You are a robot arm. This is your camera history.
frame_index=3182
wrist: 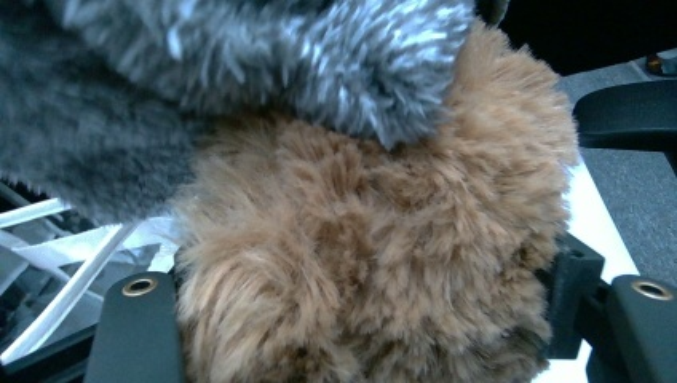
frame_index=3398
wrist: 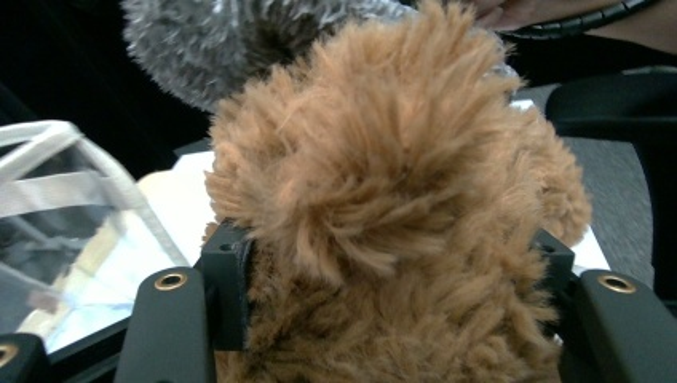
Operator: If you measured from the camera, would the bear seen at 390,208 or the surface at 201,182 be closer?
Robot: The bear seen at 390,208, I think.
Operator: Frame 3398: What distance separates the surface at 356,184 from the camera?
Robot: Around 7.5cm.
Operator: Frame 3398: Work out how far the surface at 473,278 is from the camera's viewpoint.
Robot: Roughly 7.5cm.
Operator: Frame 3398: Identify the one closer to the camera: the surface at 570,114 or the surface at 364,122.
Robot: The surface at 364,122, by the look of it.
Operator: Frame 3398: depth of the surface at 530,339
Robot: About 7.2cm from the camera.
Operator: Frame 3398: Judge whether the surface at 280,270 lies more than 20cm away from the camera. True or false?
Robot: False.
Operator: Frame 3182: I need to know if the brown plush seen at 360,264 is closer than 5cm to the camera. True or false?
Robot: False.
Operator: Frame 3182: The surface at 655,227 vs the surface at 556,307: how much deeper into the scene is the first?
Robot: Approximately 85.7cm.
